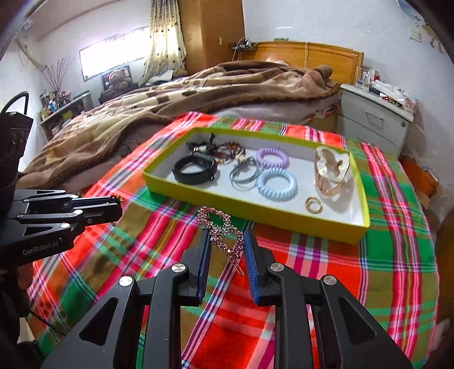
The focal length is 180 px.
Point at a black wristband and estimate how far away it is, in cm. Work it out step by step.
Position in the image: (205, 162)
Opposite edges: (174, 174), (215, 162)
Size in the image = √((215 − 174)² + (174 − 162)²) = 43 px
Physical size ≈ 6.1 cm
Distance from the camera = focal length × physical size ÷ size in the image = 180 × 6.1 ÷ 43 = 25.5 cm
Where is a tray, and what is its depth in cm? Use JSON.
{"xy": [252, 208], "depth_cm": 16.8}
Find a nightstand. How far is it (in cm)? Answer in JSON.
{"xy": [368, 118], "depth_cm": 55.9}
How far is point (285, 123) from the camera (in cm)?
61.2
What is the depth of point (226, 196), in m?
0.171
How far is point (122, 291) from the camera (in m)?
0.054
